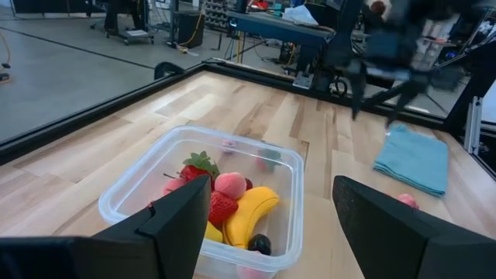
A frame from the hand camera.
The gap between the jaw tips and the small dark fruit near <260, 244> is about 18.1 cm.
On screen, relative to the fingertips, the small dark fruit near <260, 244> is lower.
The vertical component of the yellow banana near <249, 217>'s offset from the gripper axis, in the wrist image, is 12.4 cm down.
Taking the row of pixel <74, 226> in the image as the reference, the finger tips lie above it.
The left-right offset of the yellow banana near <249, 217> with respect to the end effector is 1.1 cm left.
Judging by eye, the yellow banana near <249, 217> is 28.8 cm from the camera.
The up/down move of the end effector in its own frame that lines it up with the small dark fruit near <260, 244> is 13.8 cm down.
